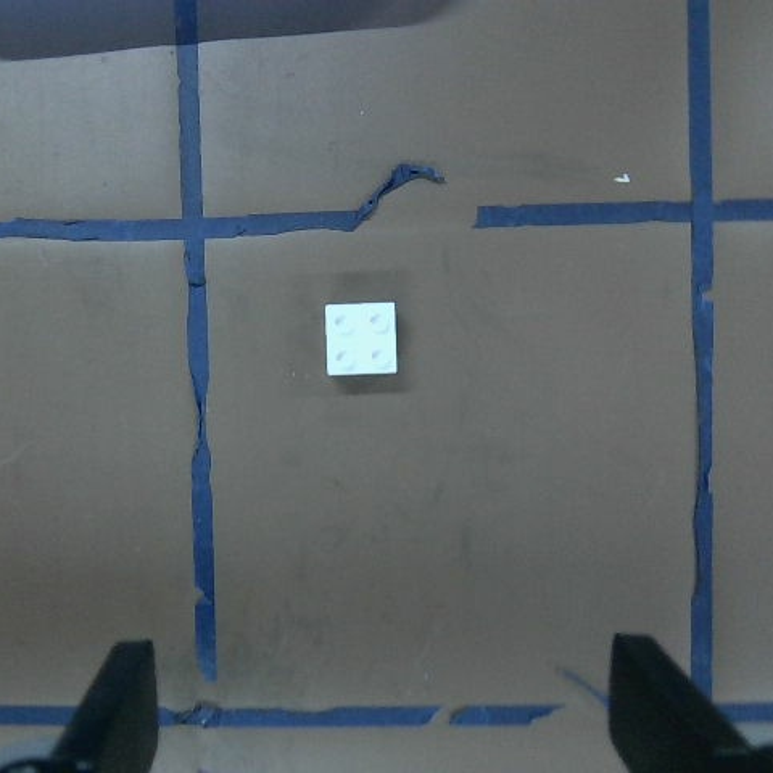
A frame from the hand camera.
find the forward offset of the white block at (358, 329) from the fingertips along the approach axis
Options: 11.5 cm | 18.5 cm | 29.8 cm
18.5 cm
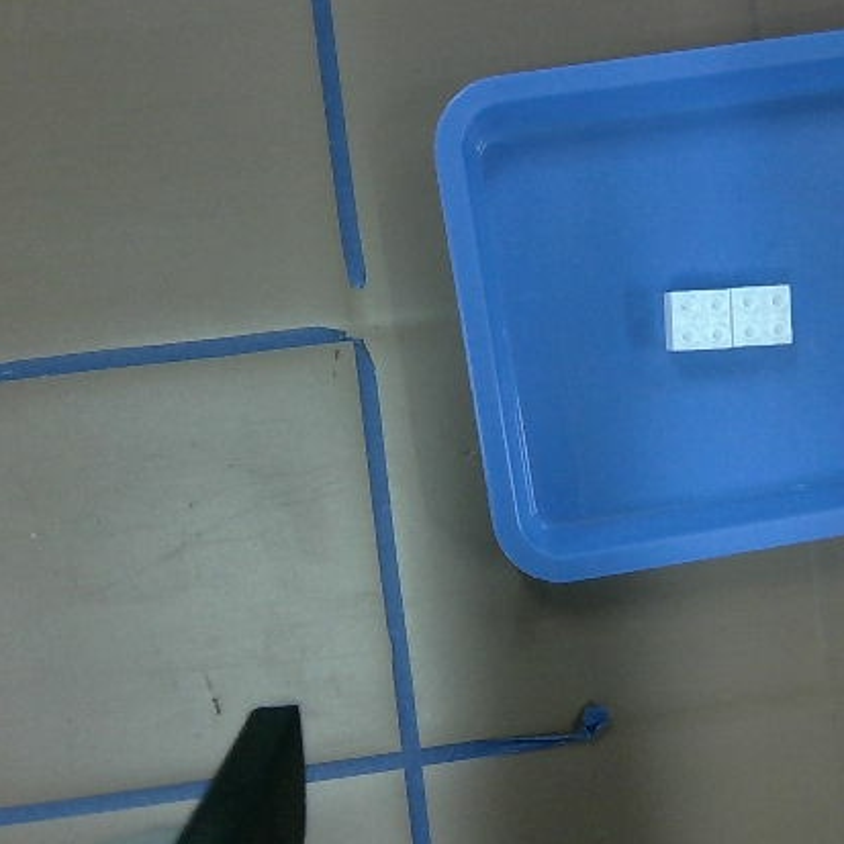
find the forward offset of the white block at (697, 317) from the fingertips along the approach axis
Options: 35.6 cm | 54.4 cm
35.6 cm
